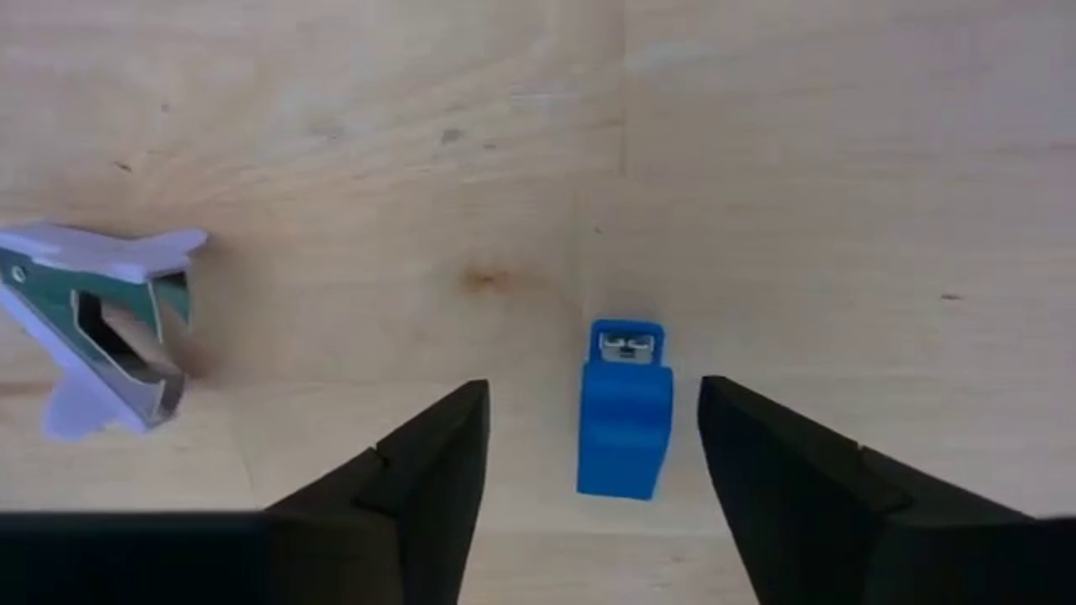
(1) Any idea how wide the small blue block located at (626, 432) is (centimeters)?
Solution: 1.7 cm
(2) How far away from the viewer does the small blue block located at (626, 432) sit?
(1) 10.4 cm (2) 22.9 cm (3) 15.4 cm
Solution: (1) 10.4 cm
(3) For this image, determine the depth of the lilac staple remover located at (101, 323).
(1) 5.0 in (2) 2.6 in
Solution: (1) 5.0 in
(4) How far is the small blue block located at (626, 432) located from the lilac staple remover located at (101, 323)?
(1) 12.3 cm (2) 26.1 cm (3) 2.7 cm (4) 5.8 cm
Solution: (1) 12.3 cm
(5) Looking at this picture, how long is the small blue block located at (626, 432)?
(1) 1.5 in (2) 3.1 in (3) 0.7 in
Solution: (1) 1.5 in
